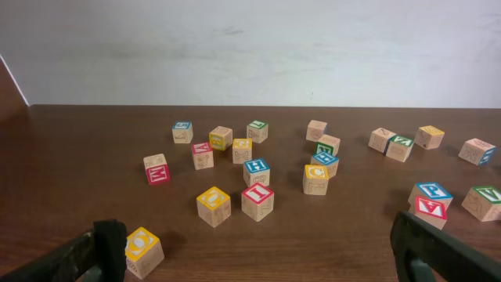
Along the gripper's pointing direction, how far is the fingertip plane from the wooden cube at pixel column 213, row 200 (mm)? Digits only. 172
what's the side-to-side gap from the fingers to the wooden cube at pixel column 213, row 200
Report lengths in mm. 44 to the left
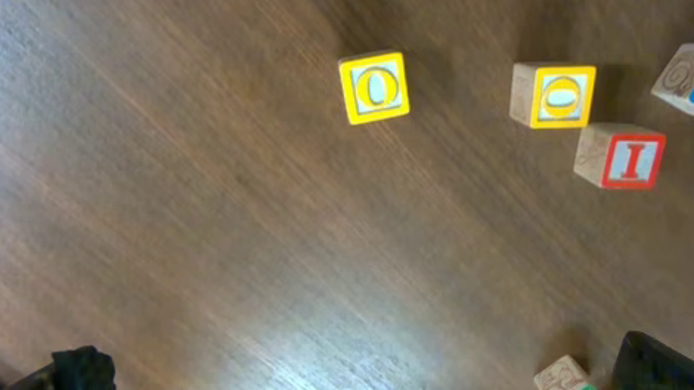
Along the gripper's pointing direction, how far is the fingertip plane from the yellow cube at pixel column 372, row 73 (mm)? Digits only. 163
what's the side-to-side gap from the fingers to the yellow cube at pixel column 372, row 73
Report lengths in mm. 12 to the right
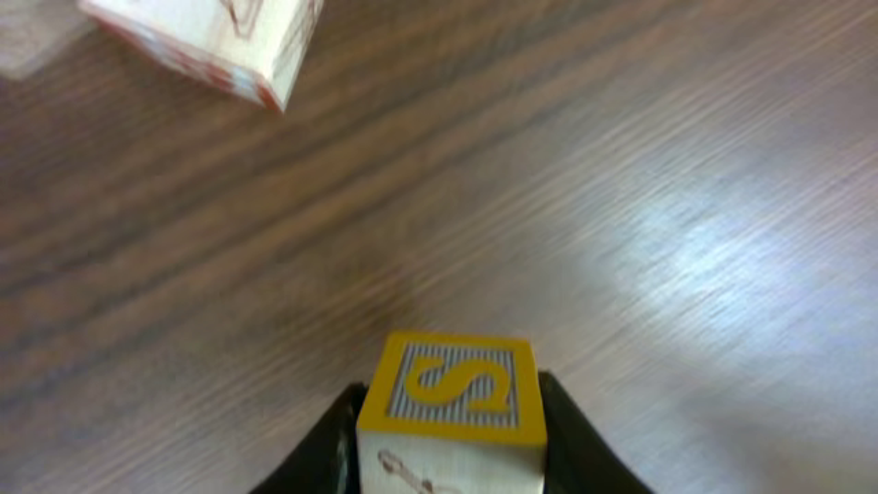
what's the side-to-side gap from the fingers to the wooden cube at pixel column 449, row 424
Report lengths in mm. 3 to the right
